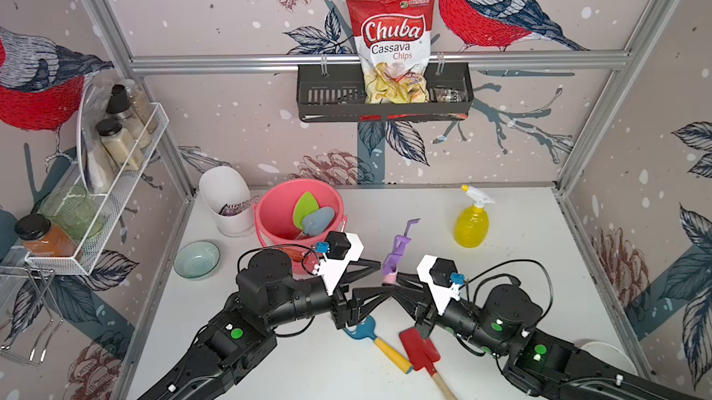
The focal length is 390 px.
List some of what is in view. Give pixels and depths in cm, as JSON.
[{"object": "yellow spray bottle", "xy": [472, 222], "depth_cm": 102.1}, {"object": "white paper cup", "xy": [225, 190], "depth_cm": 105.0}, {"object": "red cassava chips bag", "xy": [392, 32], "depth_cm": 81.5}, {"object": "orange spice jar black lid", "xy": [38, 235], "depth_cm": 59.9}, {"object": "small green ceramic bowl", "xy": [192, 258], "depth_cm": 102.9}]
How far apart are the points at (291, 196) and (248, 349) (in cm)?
56.5
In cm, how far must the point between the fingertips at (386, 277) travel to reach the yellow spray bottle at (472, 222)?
46.8
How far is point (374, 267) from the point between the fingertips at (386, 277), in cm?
2.9
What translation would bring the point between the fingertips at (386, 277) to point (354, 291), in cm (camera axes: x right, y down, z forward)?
-5.2, 1.0, -6.6
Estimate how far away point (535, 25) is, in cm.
92.1
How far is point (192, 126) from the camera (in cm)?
111.2
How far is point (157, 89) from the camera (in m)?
1.014
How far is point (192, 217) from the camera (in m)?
1.198
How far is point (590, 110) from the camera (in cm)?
108.2
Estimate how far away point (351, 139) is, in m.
1.167
